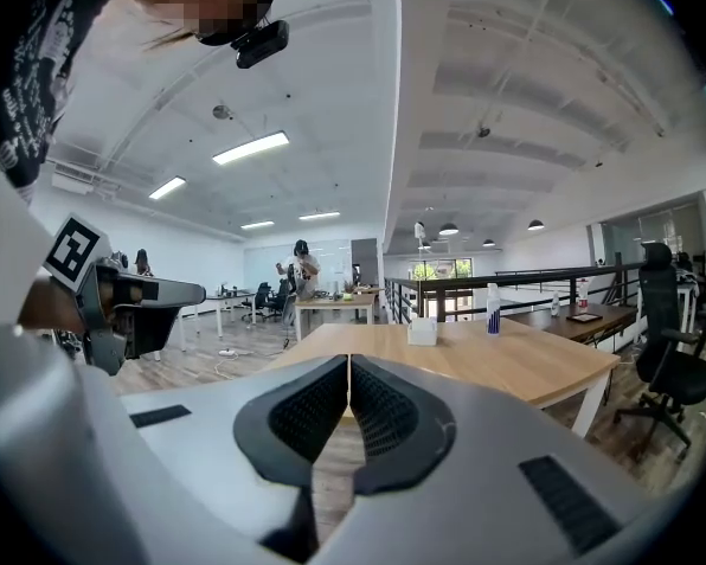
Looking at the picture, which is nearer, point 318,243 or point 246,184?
point 246,184

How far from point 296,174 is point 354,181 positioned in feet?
5.109

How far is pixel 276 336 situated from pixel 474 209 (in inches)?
272.96

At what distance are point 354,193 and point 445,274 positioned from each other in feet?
13.361

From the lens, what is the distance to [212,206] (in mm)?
4777

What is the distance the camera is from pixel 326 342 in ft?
2.698

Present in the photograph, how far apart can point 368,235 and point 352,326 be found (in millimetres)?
4959

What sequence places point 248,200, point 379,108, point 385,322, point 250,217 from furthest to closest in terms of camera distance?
point 250,217
point 248,200
point 385,322
point 379,108

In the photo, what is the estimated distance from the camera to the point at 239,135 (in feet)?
7.722

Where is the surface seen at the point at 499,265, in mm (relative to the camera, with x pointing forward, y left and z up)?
(5116, -4969, 510)

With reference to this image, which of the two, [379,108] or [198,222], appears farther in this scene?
[198,222]

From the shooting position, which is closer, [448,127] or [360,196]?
[448,127]

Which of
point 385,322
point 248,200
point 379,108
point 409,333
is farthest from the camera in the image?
point 248,200

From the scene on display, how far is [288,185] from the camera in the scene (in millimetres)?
4398

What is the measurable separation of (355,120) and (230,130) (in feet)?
7.367

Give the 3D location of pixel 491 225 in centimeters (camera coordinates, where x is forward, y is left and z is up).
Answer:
(534.8, -496.6, 198.6)

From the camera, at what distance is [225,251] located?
552.8 centimetres

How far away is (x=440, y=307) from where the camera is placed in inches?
46.71

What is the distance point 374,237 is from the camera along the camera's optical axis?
566.3 centimetres

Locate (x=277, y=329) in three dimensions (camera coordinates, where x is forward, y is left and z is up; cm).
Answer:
(357.7, 158.3, -101.3)

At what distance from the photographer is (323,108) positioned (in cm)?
210.1

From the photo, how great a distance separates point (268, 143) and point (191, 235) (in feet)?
15.331

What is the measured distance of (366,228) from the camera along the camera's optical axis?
570.2cm
